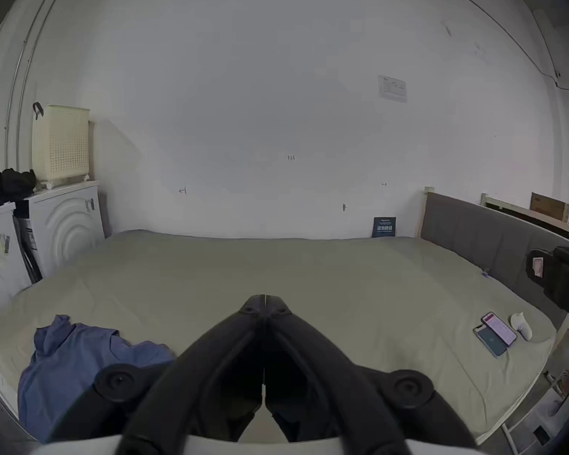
(1) How far does the spot at pixel [192, 90] lie from the point of view of this shot? A rough figure will do. Tell me briefly.
Solution: 95 centimetres or so.
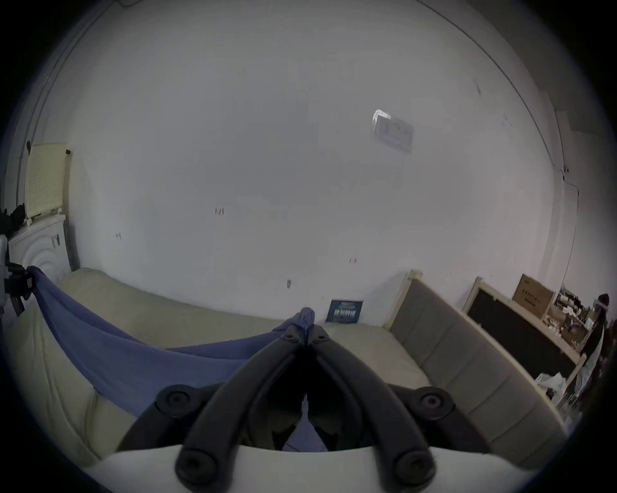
(2) How far does the spot at pixel [368, 229] lie from the point of view of this shot? A rough figure will do. Tell me briefly.
Solution: 79 centimetres or so.
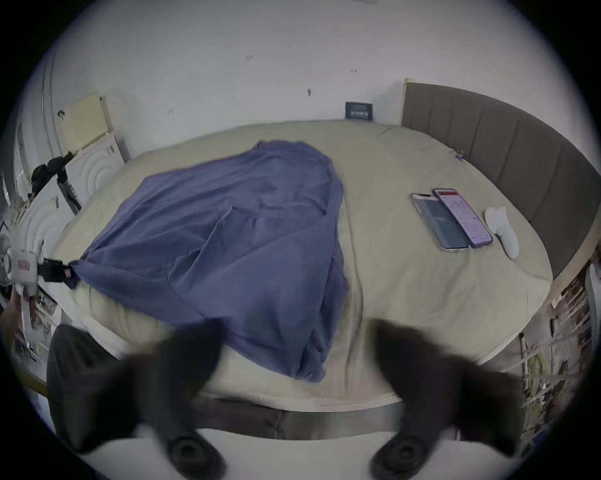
(3) How far does the spot at pixel [401, 205] lie from the point of view of this shot? A rough figure will do. Tell me briefly.
Solution: 29 centimetres or so.
